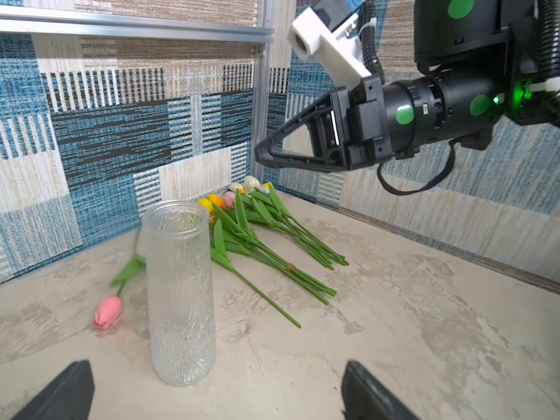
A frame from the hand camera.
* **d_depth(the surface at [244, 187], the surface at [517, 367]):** 31.1 cm
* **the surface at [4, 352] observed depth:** 30.6 cm
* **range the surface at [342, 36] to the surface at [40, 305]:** 52.7 cm
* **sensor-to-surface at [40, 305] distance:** 37.8 cm
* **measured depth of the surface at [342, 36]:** 26.9 cm
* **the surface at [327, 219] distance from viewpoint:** 74.4 cm
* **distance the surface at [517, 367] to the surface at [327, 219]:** 39.2 cm
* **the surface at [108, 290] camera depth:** 42.7 cm
